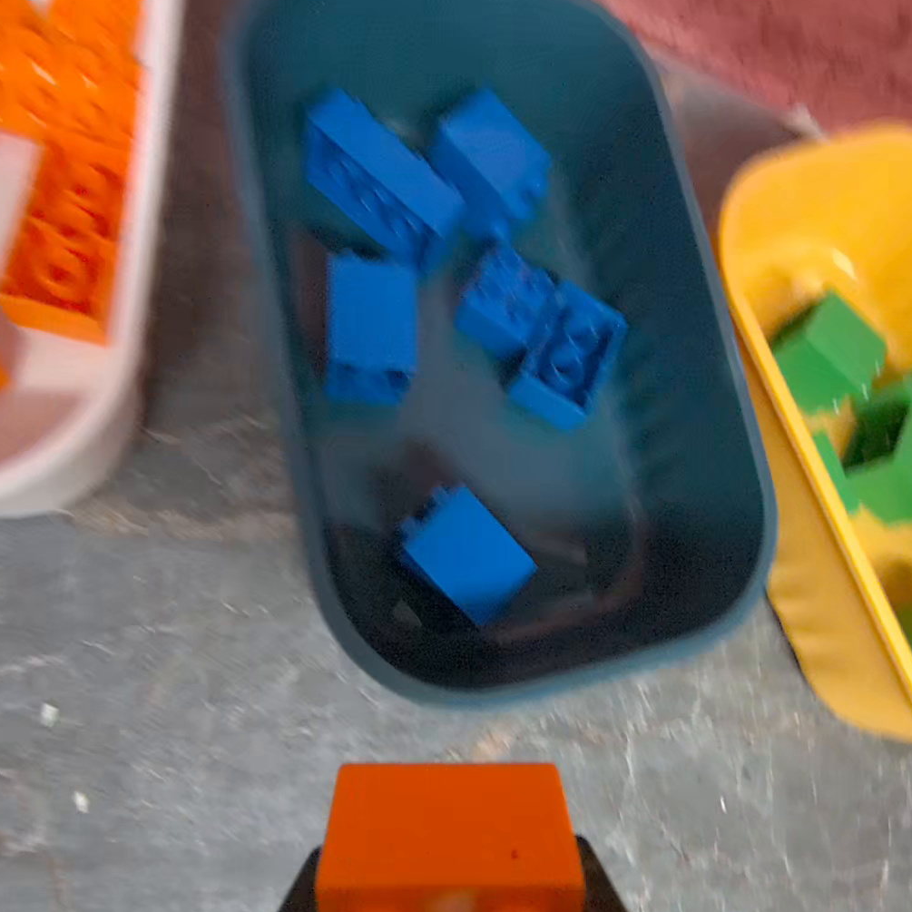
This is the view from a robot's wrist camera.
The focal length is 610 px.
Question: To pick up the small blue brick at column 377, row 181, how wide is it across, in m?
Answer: Around 0.036 metres across.

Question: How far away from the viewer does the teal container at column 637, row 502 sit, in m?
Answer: Roughly 0.271 metres.

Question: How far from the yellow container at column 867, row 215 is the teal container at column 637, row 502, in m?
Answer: Around 0.188 metres.

